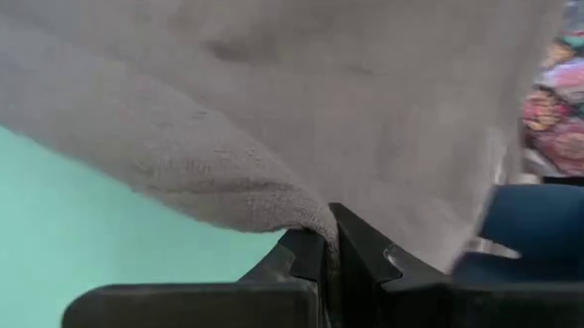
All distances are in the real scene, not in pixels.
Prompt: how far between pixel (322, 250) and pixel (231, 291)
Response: About 4.1cm.

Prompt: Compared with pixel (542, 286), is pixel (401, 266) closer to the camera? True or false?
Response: False.

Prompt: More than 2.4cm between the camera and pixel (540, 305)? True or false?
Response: True.

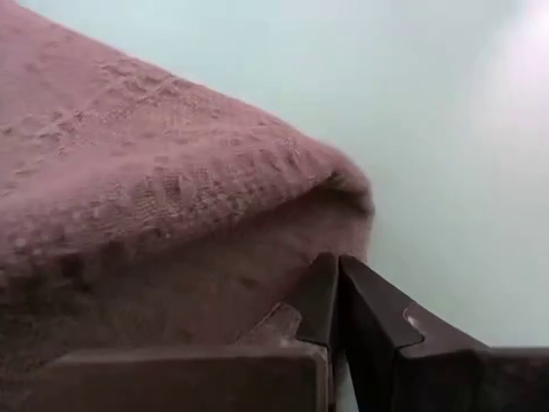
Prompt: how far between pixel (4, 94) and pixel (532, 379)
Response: About 18.0cm.

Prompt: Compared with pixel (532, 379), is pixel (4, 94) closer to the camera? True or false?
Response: False.

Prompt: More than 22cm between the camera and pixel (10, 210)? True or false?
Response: False.

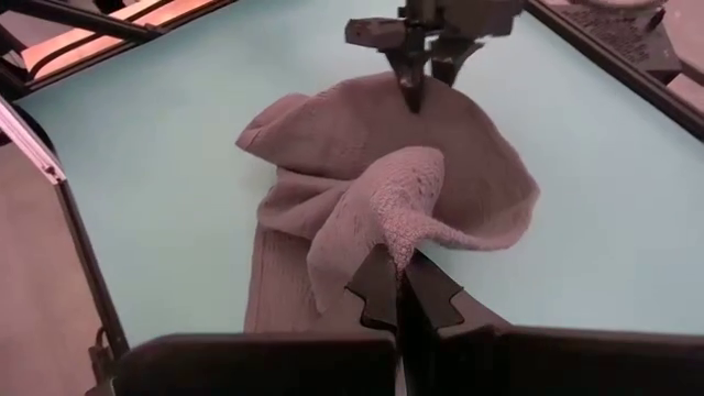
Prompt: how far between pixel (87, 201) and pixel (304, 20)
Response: About 44.5cm.

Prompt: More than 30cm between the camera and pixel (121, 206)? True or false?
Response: True.

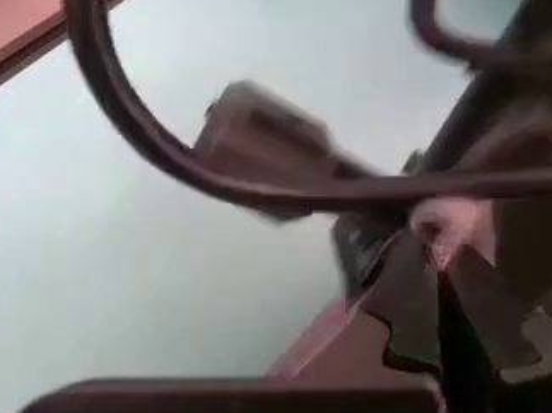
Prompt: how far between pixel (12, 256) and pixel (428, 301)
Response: About 25.8cm.

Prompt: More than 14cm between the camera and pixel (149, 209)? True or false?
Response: True.

